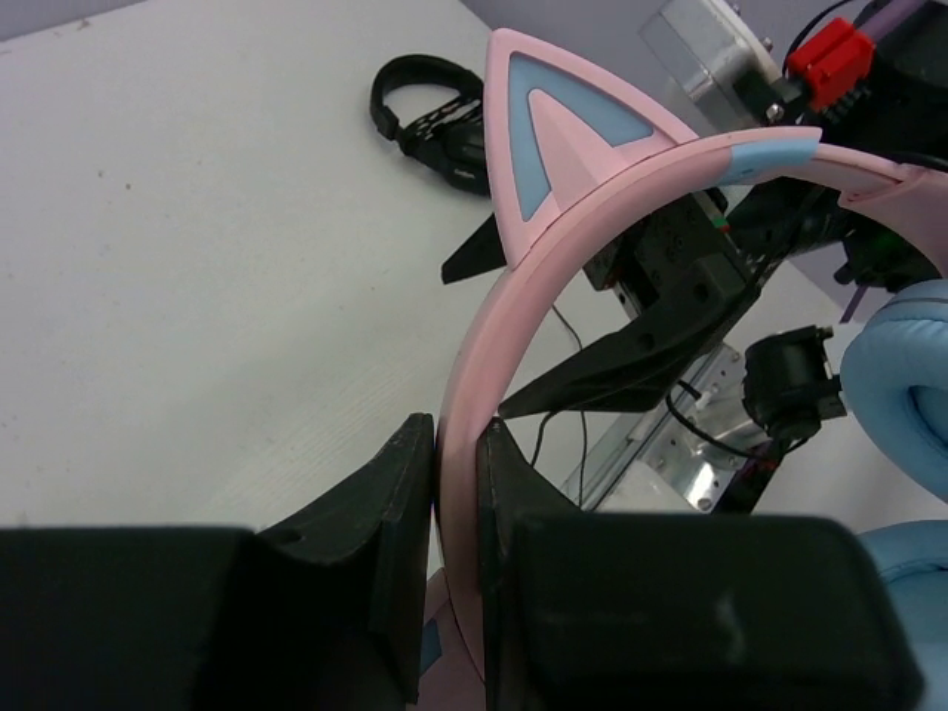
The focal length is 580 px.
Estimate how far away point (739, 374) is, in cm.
61.7
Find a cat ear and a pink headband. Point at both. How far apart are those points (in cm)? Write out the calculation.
Cat ear: pixel (568, 125), depth ≈ 12.9 cm
Pink headband: pixel (587, 156), depth ≈ 12.9 cm
Difference in the image plane ≈ 0.8 cm
Depth difference = 12.9 − 12.9 = 0.0 cm
Total distance = √(difference in the image plane² + depth difference²) = √(0.8² + 0.0²) = 0.8 cm
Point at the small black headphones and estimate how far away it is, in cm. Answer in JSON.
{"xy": [442, 139], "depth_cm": 62.3}
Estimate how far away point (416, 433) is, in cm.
12.6
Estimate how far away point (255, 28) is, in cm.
67.2
